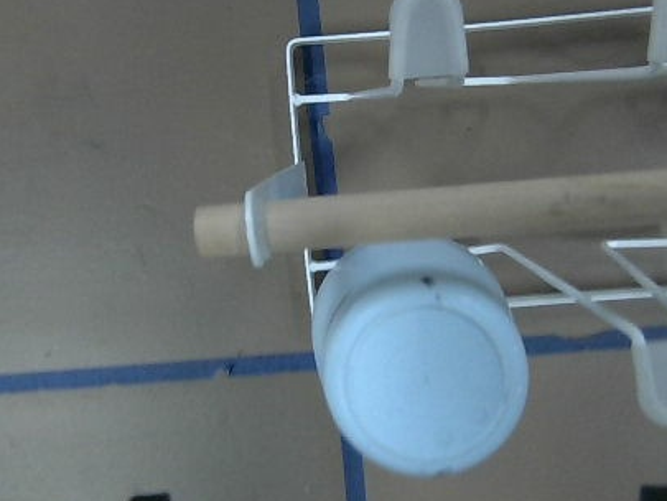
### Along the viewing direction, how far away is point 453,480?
Somewhere near 38.4 centimeters.

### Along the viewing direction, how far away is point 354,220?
Somewhere near 19.0 centimeters.

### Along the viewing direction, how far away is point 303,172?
Somewhere near 35.4 centimeters.

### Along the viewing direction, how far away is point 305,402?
Somewhere near 38.2 centimeters.

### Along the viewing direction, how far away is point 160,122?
Somewhere near 36.4 centimeters.

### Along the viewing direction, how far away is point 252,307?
Somewhere near 37.5 centimeters.

